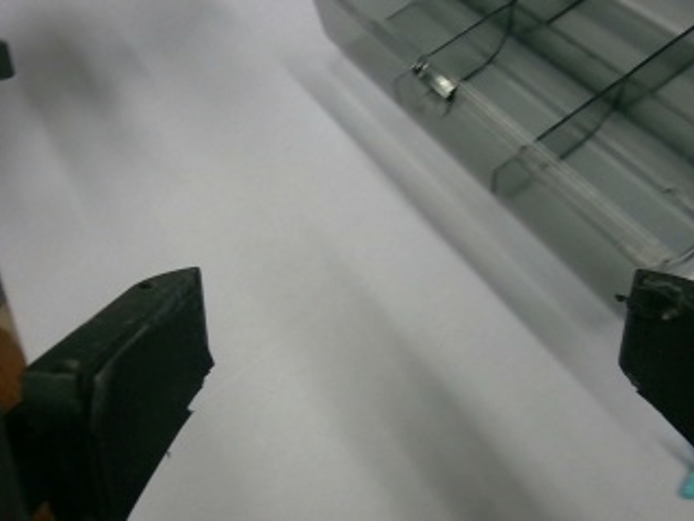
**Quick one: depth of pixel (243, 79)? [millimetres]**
It's roughly 246 millimetres from the lens.

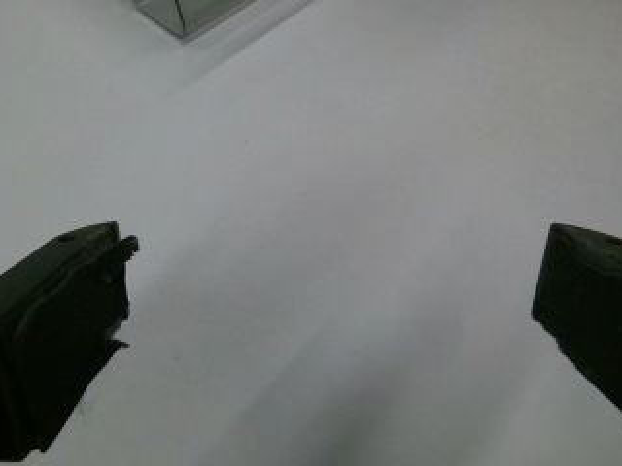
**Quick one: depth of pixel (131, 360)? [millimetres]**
It's roughly 145 millimetres from the lens.

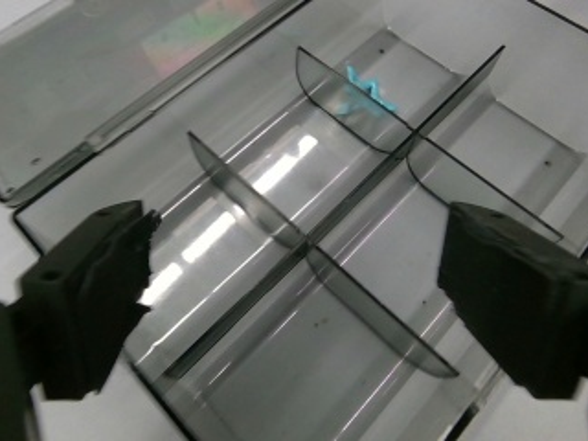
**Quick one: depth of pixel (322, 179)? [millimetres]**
It's roughly 168 millimetres from the lens.

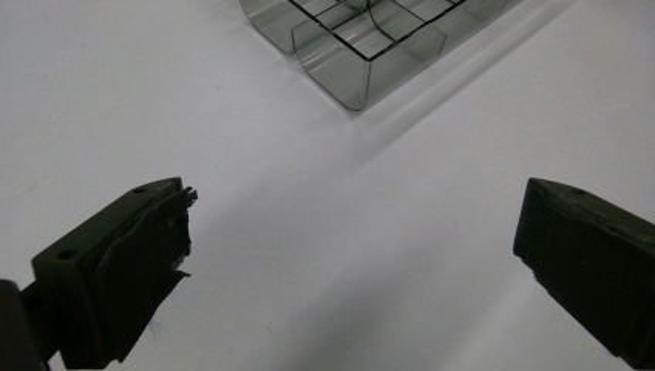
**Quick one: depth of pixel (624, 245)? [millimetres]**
It's roughly 64 millimetres from the lens.

